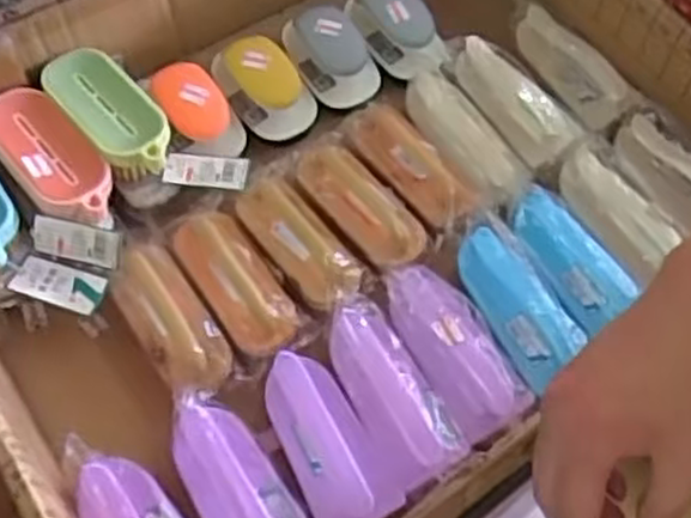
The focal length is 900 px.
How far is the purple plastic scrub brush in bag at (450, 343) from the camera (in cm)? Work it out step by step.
Edges: (398, 269), (504, 429)
Physical span parallel to the image plane ≈ 14.1 cm
Apparent span = √((504 − 398)² + (429 − 269)²) = 192 px
Distance from the camera = focal length × physical span / apparent span = 900 × 14.1 / 192 = 66.1 cm
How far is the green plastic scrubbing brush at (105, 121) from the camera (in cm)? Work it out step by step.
Edges: (58, 55), (162, 173)
Physical span parallel to the image plane ≈ 13.0 cm
Apparent span = √((162 − 58)² + (173 − 55)²) = 157 px
Distance from the camera = focal length × physical span / apparent span = 900 × 13.0 / 157 = 74.5 cm
